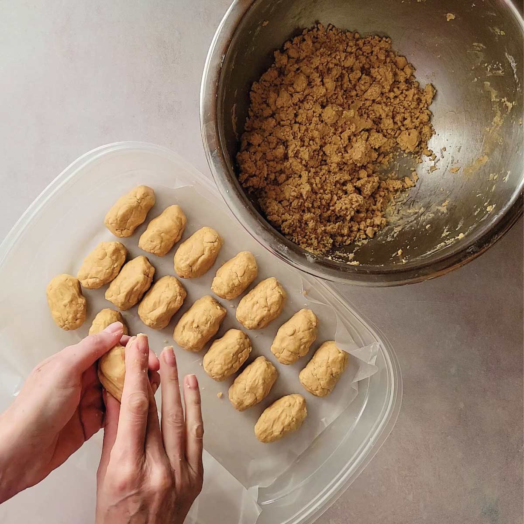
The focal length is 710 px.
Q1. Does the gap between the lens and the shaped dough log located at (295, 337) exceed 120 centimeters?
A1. No.

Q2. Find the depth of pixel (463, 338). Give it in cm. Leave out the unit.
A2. 55.8

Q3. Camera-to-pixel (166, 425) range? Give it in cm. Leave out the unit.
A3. 47.0

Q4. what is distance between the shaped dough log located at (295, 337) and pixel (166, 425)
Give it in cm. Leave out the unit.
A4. 11.6

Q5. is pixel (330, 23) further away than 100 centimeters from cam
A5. No.

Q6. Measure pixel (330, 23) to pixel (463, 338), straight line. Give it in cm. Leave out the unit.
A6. 26.1

